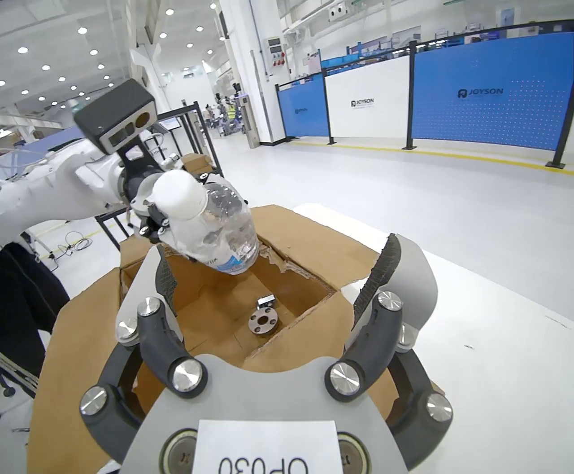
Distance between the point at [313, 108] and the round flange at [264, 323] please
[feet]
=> 12.8
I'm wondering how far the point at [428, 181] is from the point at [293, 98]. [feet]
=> 9.4
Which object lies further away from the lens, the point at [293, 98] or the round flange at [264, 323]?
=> point at [293, 98]
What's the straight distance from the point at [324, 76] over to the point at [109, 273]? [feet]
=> 12.3
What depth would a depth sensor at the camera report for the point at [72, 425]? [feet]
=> 0.6
